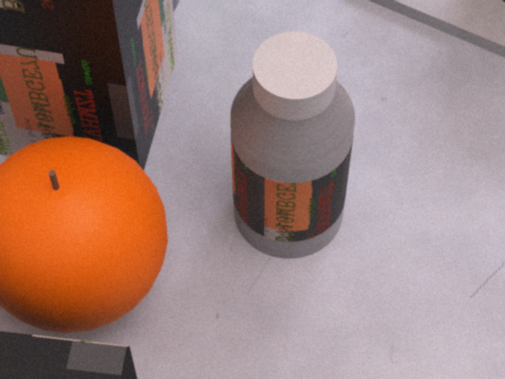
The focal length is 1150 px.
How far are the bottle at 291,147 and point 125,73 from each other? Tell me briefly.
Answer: I'd say 0.07 metres.
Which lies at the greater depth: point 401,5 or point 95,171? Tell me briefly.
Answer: The more distant is point 401,5.
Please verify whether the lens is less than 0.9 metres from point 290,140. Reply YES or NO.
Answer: YES
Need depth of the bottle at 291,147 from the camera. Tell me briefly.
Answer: Estimated at 0.41 metres.
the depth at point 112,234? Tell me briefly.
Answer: Close to 0.42 metres.
